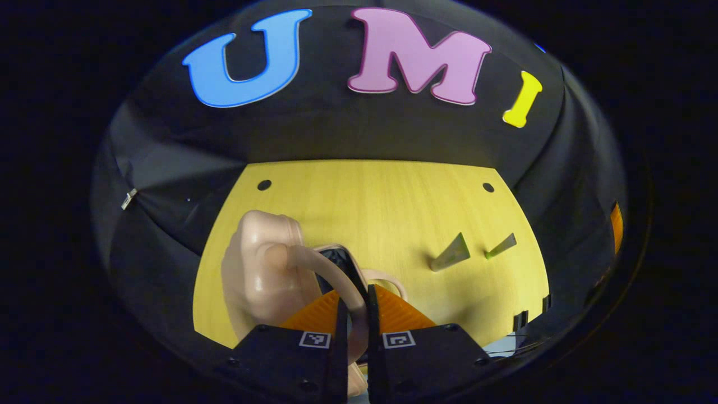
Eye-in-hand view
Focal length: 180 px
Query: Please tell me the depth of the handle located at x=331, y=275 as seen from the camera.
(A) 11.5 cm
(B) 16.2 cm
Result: (A)
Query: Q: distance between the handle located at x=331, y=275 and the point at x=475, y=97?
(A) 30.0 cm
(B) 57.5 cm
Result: (B)
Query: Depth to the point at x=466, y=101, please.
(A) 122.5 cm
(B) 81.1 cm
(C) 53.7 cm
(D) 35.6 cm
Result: (D)
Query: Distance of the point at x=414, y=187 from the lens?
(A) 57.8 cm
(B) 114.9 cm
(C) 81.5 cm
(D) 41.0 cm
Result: (A)
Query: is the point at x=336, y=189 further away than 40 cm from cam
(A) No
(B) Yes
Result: (B)
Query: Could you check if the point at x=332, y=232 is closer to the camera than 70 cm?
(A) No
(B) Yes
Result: (B)
